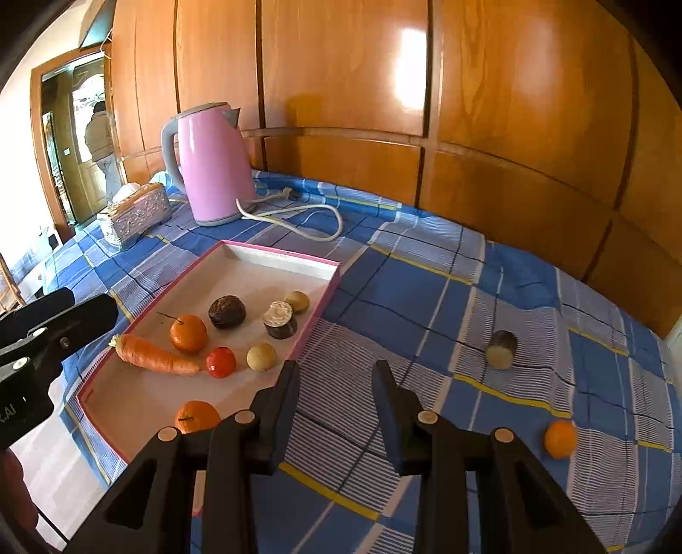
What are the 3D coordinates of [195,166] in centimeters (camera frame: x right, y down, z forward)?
(-26.1, -24.3, 39.6)

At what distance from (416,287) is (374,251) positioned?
0.092 meters

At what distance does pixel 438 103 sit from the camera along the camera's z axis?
32.8 centimetres

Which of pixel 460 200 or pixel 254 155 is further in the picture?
pixel 254 155

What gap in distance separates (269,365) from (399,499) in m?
0.160

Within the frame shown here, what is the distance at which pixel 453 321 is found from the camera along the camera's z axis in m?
0.294

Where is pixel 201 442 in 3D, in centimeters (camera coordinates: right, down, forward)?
(-4.3, 4.7, 6.7)

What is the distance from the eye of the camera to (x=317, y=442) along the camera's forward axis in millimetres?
188

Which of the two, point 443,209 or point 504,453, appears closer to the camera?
point 504,453

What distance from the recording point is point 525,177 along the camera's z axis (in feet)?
1.075

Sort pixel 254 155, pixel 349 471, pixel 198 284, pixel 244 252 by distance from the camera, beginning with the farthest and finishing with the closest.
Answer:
pixel 254 155
pixel 244 252
pixel 198 284
pixel 349 471

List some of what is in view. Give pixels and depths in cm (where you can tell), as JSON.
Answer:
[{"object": "small orange", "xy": [559, 439]}, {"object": "checked cloth", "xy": [426, 298], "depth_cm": 32.1}, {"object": "pink-rimmed tray", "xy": [328, 277]}]

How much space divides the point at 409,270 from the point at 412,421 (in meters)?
0.305

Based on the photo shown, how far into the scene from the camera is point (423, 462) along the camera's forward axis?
6.4 centimetres

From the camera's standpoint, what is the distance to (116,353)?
208mm

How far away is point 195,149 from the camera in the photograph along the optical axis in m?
0.375

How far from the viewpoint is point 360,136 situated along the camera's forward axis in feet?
1.451

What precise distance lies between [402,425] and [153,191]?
2.159ft
